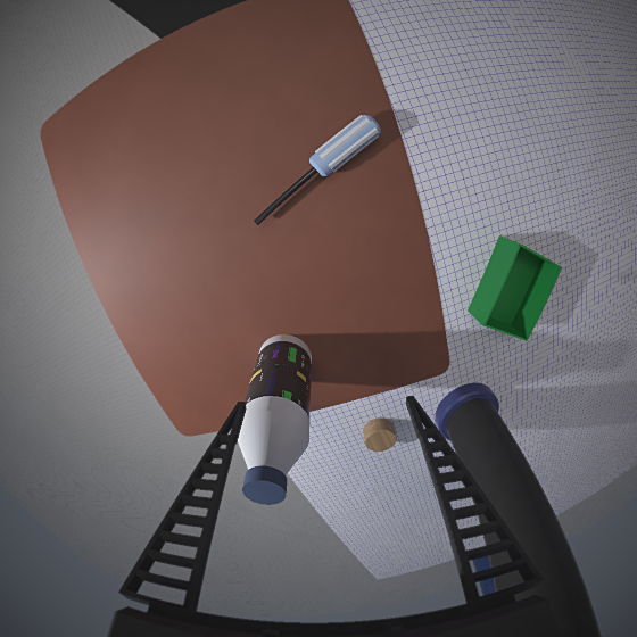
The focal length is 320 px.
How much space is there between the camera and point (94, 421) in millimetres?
1508

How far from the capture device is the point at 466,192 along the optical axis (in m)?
0.28

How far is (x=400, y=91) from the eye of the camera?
0.24m

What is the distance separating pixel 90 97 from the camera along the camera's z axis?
0.23 m

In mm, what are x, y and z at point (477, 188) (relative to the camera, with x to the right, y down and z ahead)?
(161, -132, 282)

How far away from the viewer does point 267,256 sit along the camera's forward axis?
0.31 metres

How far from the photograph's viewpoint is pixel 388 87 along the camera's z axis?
9.58 inches

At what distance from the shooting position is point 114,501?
1.87 meters

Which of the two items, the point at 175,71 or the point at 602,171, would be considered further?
the point at 602,171

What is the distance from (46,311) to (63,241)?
16.25 inches

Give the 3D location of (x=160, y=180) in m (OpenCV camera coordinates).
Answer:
(-0.158, -0.139, 0.277)

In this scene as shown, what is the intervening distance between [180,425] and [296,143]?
0.38 meters

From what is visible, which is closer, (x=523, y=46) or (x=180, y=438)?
(x=523, y=46)

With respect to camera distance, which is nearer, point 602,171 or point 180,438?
point 602,171

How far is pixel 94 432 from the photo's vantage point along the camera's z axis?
155.0cm

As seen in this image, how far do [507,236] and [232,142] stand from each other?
11.76 inches

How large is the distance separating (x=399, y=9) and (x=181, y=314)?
0.40 m
